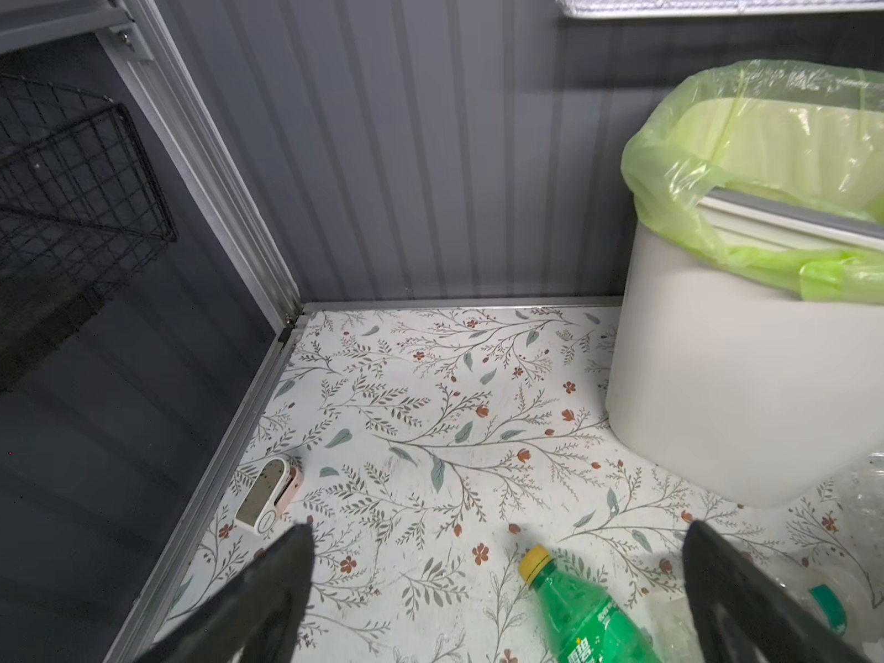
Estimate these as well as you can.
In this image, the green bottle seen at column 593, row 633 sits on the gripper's right.
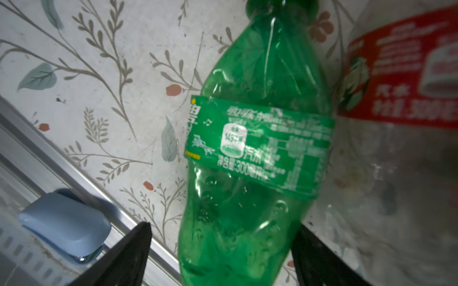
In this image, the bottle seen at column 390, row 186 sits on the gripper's right.
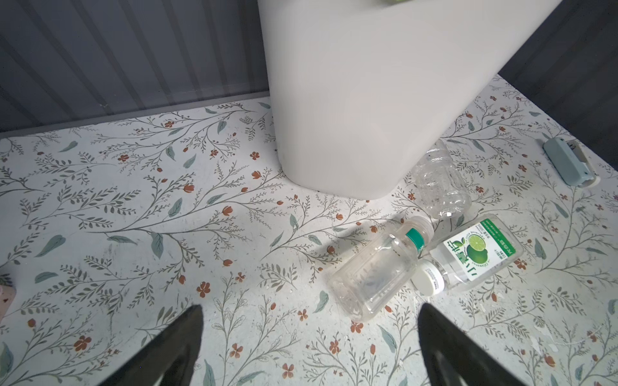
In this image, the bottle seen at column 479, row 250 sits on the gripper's right.
